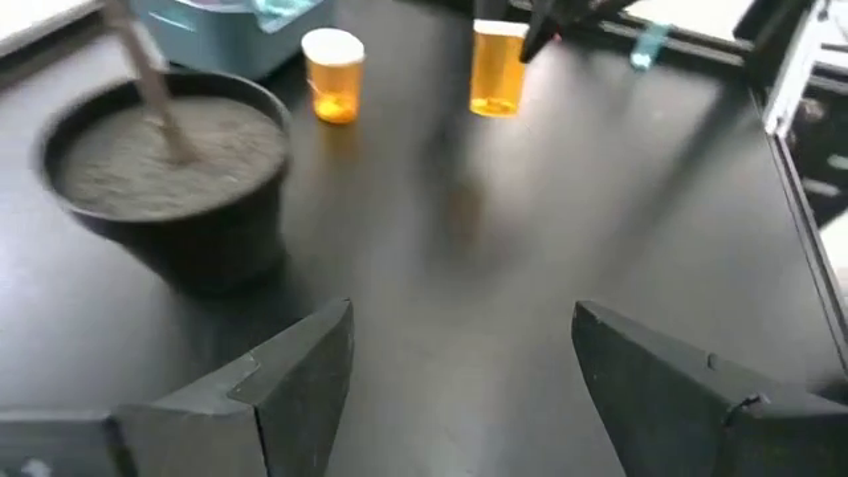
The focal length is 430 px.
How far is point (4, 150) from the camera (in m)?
0.330
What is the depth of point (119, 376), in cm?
24.1
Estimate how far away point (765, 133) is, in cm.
47.0
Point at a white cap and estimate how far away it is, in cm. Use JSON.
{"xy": [334, 48], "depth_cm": 35.4}
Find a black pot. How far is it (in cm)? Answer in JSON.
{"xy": [210, 247], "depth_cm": 22.6}
